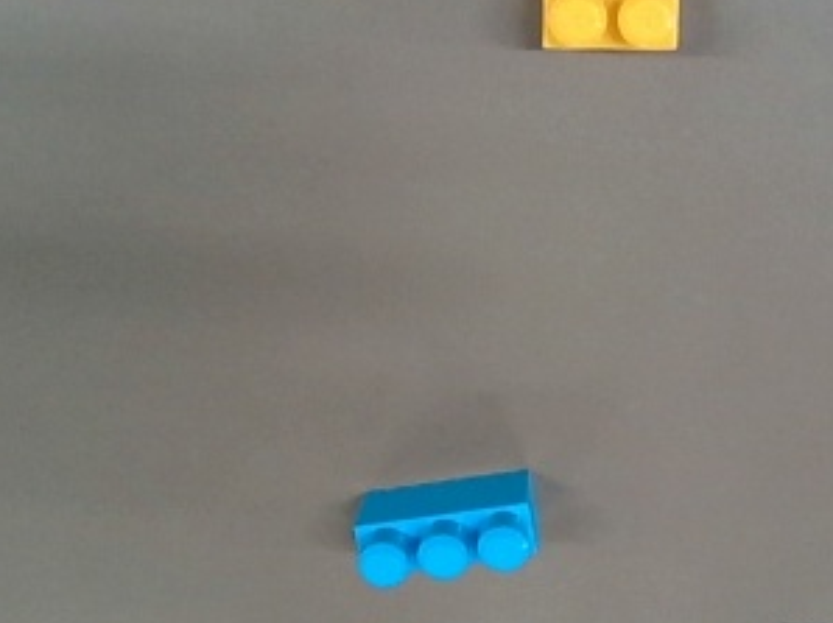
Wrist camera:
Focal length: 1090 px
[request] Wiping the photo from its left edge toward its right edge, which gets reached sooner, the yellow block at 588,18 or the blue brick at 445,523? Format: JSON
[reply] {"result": "the blue brick"}
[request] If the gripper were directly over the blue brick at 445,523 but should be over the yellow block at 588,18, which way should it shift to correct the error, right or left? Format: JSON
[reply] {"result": "right"}
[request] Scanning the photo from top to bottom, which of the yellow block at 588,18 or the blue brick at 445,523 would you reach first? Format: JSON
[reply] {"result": "the yellow block"}
